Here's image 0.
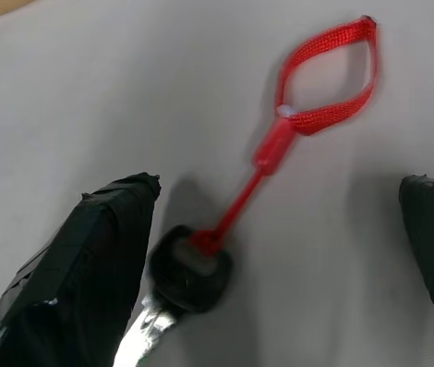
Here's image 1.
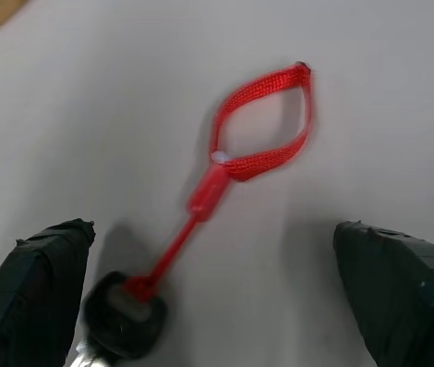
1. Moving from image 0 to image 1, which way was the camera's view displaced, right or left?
Right.
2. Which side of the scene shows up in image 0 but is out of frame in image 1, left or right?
Left.
